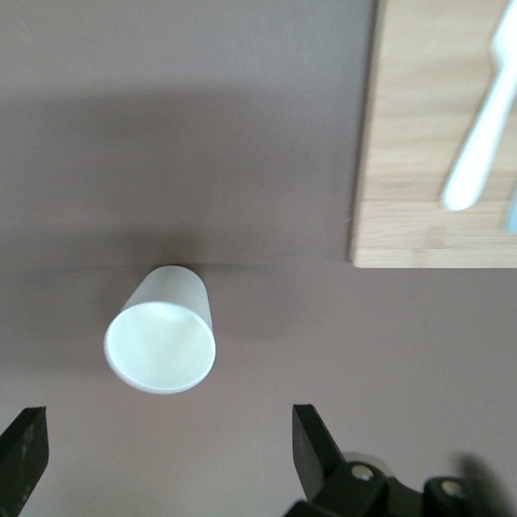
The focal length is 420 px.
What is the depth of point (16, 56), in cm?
29.2
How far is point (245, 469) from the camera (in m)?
0.438
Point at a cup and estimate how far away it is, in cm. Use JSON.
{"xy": [155, 363], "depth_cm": 32.1}
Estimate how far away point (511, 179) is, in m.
0.293
